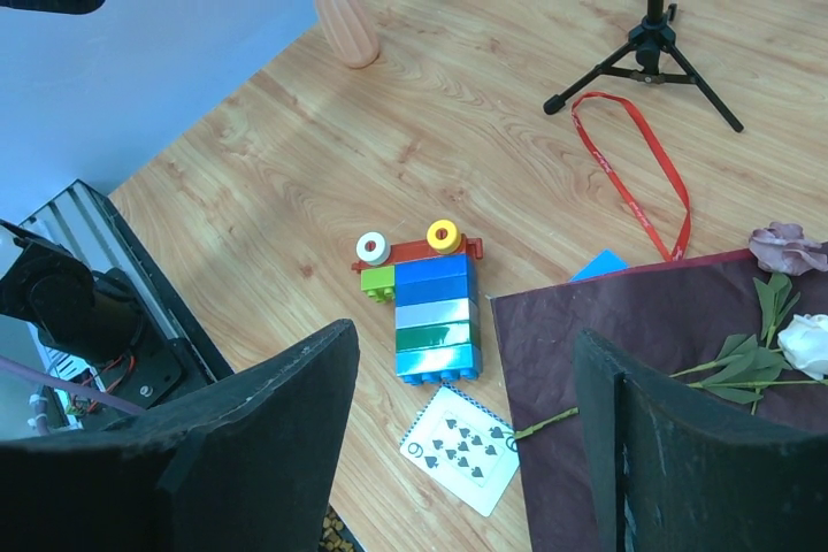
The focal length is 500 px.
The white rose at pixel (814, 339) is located twenty-nine centimetres from the end effector's fingertips.
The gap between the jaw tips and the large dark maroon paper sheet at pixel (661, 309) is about twenty-seven centimetres.
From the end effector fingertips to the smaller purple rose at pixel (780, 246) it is thirty-one centimetres.
